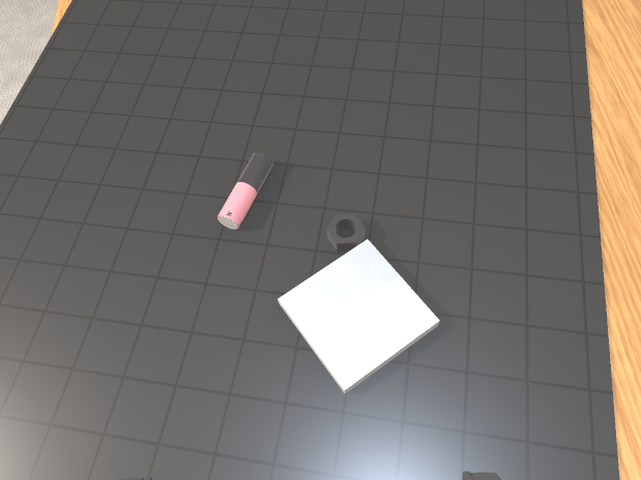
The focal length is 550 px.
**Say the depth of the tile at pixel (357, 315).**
approx. 293 millimeters

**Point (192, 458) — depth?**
approx. 271 millimeters

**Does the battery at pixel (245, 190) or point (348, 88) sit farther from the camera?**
point (348, 88)

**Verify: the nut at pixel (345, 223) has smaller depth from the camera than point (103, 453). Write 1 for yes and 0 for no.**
0

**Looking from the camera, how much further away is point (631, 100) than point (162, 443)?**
approx. 86 millimeters

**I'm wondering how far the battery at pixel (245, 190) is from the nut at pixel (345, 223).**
approx. 63 millimeters

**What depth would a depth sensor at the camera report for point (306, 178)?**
approx. 349 millimeters

